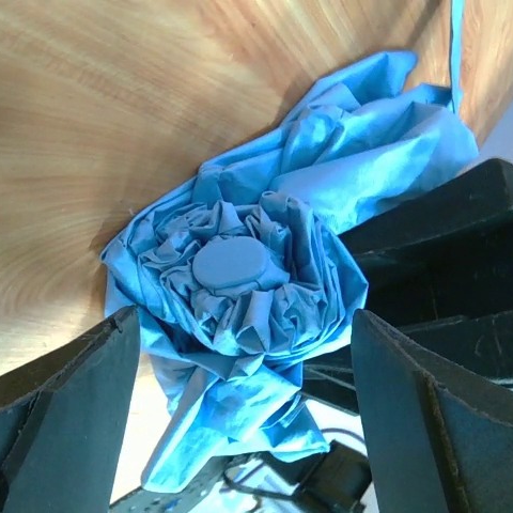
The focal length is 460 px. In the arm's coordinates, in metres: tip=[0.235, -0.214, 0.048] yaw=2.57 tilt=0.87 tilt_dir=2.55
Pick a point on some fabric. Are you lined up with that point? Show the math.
Fabric: pixel (369, 143)
Where the gripper would land, going straight down: (152, 246)
Gap right in the image ≈ 0.096 m
Gap up in the image ≈ 0.007 m
Image right, in the arm's axes = (cos(yaw), sin(yaw)) = (cos(2.57), sin(2.57)) = (-0.841, 0.541)
Image up, in the arm's axes = (-sin(yaw), cos(yaw)) = (-0.541, -0.841)
Move = gap right × image right + gap up × image up = 0.096 × (-0.841, 0.541) + 0.007 × (-0.541, -0.841) = (-0.085, 0.046) m
Target = tip + move = (0.235, -0.214) + (-0.085, 0.046) = (0.150, -0.168) m
Length of the move = √((-0.085)² + 0.046²) = 0.097 m
Lined up (within 0.02 m)? 0.097 ≥ 0.02, so no
